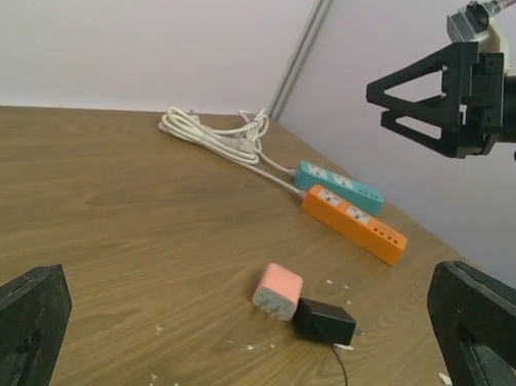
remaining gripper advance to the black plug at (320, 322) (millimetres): 192
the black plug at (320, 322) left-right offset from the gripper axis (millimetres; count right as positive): +69
